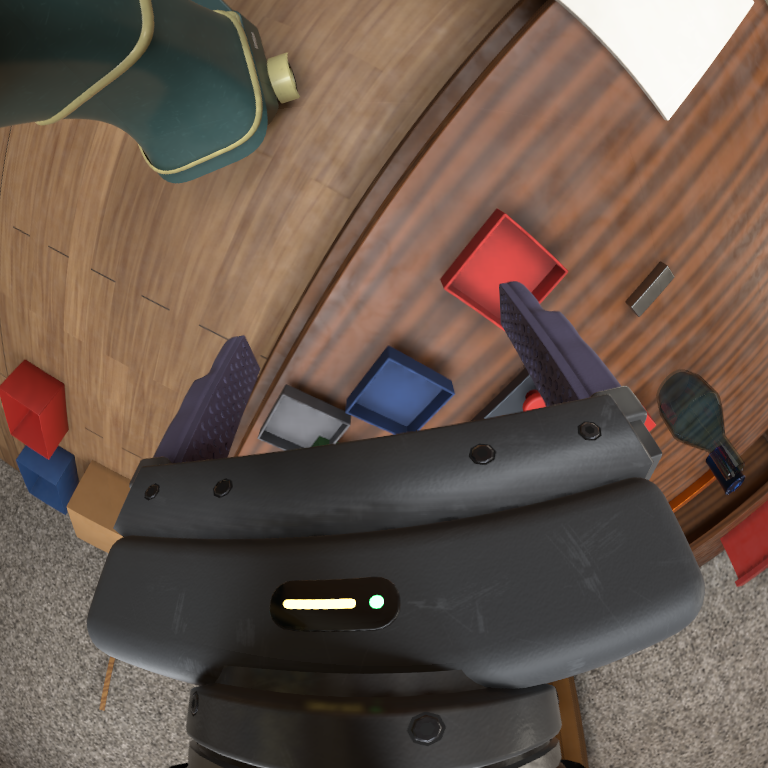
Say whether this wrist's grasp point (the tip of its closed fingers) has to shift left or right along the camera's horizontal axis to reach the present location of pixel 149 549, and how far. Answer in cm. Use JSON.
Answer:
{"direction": "left", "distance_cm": 4.0}

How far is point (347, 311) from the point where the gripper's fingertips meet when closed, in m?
0.266

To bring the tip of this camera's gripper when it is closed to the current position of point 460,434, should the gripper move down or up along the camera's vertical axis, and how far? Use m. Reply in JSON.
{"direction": "down", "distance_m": 0.034}

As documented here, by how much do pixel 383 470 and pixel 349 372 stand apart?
403 mm

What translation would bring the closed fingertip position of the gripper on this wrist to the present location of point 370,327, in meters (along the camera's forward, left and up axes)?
(0.271, 0.011, 0.043)

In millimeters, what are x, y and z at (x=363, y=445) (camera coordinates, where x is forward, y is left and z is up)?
(67, 4, -12)

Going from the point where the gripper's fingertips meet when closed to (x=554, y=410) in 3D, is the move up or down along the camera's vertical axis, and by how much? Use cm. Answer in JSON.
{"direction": "down", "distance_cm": 2.9}

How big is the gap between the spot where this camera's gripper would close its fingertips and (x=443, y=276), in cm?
24.4

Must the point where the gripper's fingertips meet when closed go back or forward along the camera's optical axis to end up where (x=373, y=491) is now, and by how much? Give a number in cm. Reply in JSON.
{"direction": "back", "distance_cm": 9.2}

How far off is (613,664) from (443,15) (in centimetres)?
342.7

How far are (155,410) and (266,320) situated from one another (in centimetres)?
83.7

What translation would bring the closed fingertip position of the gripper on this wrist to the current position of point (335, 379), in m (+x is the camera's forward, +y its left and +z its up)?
(0.317, 0.058, -0.018)

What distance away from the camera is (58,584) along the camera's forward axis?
5.620 ft

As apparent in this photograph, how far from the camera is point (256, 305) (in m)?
1.229

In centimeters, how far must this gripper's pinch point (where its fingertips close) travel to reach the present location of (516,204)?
28.4

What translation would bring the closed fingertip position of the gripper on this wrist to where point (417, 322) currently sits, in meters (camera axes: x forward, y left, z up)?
(0.268, -0.045, 0.048)

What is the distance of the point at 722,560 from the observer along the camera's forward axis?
131.4 cm

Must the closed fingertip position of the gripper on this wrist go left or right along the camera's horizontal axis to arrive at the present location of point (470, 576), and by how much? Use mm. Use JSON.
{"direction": "right", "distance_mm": 17}

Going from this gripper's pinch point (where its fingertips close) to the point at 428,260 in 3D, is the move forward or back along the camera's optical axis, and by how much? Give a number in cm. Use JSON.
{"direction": "forward", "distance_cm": 22.0}

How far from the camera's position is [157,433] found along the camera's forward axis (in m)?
1.638
